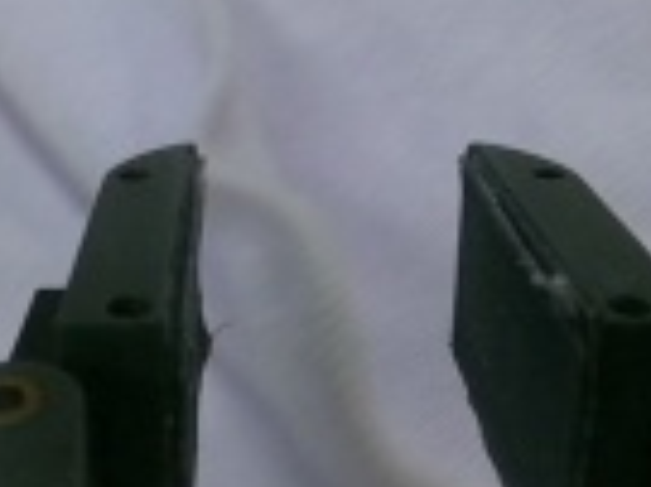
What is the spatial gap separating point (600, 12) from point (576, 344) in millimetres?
144

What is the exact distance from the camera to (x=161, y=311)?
75mm

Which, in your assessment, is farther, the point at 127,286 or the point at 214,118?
the point at 214,118

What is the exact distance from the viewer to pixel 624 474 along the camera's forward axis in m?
0.077

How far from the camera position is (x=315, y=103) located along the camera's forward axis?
8.06 inches

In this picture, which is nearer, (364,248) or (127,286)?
(127,286)

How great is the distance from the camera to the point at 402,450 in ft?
0.537

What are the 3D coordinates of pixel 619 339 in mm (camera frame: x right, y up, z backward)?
(20, -6, -73)

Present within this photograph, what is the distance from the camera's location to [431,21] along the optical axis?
21.0 cm

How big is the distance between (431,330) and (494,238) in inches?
3.47

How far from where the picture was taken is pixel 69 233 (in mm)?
190

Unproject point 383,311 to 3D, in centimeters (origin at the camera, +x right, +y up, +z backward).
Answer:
(0.9, -1.1, -18.0)

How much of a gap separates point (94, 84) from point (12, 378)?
5.64 inches

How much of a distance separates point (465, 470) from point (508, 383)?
3.05 inches

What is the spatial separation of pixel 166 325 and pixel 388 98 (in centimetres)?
13.5

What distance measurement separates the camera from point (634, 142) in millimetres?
190

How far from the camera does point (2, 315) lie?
18.2cm

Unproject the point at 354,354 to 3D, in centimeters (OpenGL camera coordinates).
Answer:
(0.4, -1.8, -17.5)

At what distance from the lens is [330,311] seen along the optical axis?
0.179m

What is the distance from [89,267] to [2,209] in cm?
12.2
